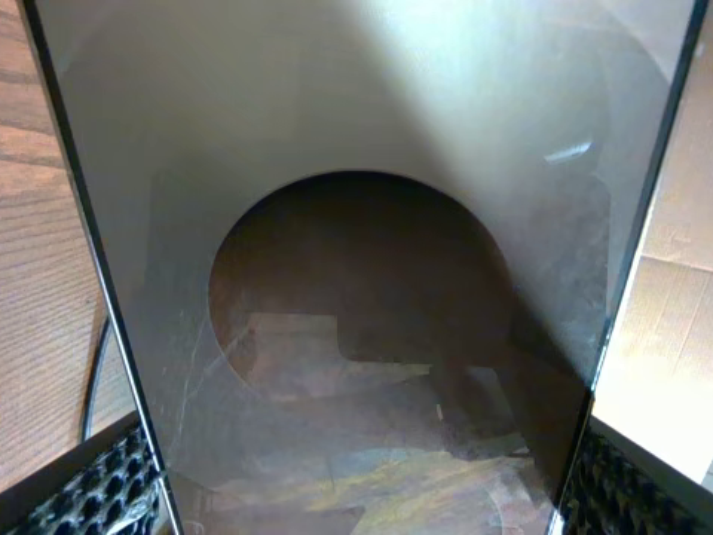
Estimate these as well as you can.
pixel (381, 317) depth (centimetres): 8
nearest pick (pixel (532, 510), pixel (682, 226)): pixel (532, 510)
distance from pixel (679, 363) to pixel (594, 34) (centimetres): 97
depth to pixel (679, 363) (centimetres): 84
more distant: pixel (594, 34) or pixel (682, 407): pixel (682, 407)
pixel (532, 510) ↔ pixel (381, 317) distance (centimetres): 5
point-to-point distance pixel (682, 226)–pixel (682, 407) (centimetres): 33
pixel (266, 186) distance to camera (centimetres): 7
